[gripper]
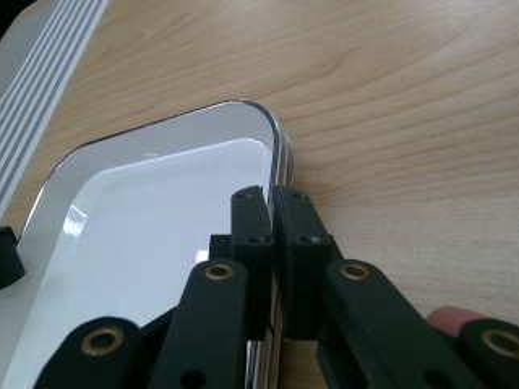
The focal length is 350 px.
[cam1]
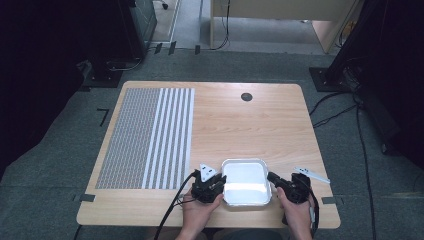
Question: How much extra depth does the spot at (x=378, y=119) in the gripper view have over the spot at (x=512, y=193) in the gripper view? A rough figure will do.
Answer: 3cm

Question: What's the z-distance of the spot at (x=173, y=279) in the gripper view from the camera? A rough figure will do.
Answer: 15cm

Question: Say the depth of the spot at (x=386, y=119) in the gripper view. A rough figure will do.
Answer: 15cm

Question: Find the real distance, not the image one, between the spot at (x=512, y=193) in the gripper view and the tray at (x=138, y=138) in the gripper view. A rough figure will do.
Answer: 16cm

